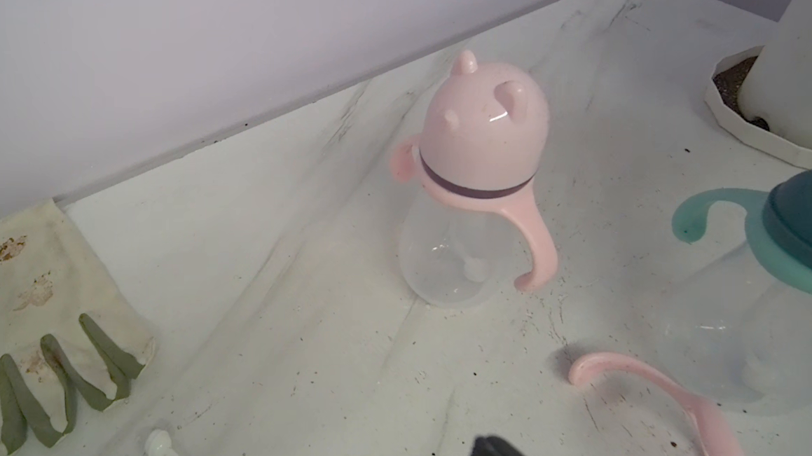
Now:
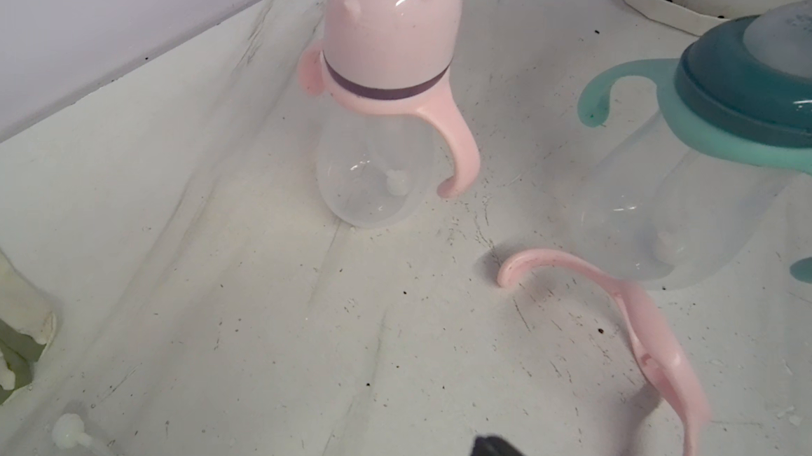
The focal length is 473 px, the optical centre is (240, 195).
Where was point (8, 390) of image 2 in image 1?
[110, 399]
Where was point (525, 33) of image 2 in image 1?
[612, 143]
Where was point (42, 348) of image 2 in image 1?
[141, 368]
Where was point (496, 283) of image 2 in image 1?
[567, 379]
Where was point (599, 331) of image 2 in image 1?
[672, 444]
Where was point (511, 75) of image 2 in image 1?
[594, 181]
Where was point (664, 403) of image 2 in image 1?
out of view
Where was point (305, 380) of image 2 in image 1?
[373, 438]
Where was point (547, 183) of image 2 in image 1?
[625, 291]
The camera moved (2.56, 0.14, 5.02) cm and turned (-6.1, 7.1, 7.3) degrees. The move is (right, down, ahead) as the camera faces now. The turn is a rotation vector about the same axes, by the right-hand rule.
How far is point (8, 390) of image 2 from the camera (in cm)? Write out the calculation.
Match in image 1: (110, 399)
Lens distortion: small, but non-square pixels can throw off triangulation
Depth ≈ 31.2 cm
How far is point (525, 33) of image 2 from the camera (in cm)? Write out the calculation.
Match in image 1: (612, 143)
Lens distortion: small, but non-square pixels can throw off triangulation
Depth ≈ 43.7 cm
